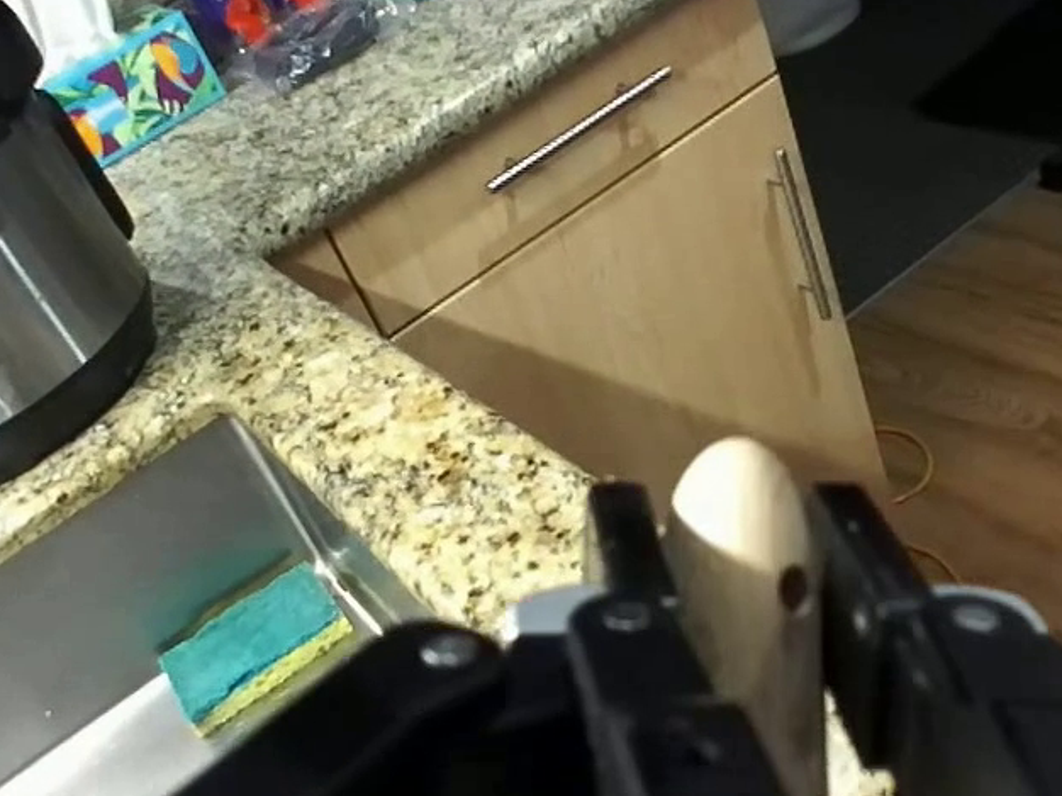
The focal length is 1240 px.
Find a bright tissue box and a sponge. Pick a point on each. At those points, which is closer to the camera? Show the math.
Bright tissue box: at (146, 85), depth: about 119.0 cm
Sponge: at (275, 628), depth: about 78.9 cm
Depths: 78.9 < 119.0
Answer: sponge
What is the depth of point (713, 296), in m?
1.233
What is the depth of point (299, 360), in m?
0.750
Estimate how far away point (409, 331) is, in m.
1.078
